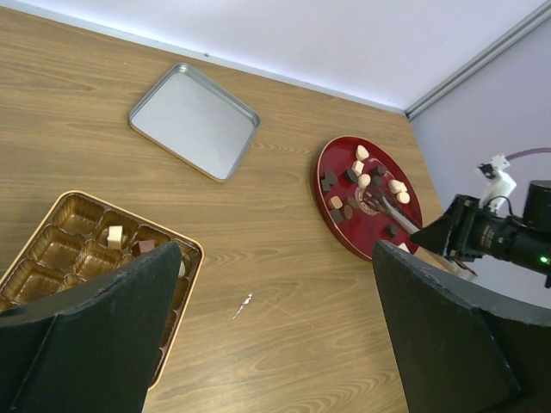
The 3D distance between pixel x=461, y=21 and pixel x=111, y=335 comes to 0.91 m.
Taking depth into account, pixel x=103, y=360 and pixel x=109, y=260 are 0.36 m apart.
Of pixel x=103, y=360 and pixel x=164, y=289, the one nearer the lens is pixel x=103, y=360.
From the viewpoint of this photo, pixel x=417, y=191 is 0.86 m away.
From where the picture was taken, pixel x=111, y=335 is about 0.09 m away.
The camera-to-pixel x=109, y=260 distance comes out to 0.41 m.
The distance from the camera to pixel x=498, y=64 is 0.83 m.
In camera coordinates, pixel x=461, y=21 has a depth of 0.74 m.
